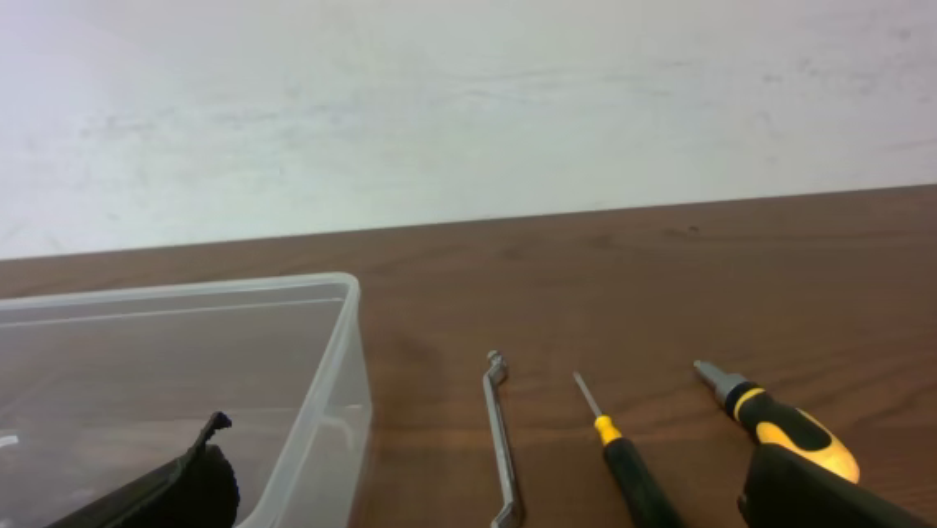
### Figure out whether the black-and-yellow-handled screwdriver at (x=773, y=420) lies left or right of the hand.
Right.

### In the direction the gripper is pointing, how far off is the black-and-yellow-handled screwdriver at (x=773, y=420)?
0.162 m.

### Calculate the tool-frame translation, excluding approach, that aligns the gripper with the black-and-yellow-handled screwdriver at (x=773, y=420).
0.155 m to the right and 0.110 m down.

